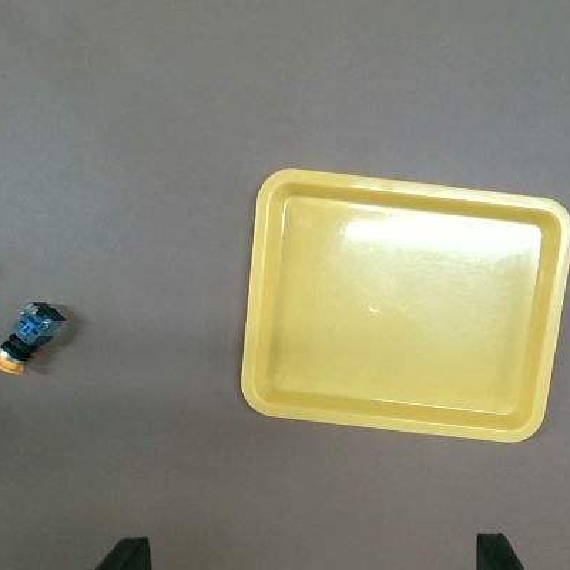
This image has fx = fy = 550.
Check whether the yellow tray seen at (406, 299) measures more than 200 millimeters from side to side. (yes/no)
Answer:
Yes
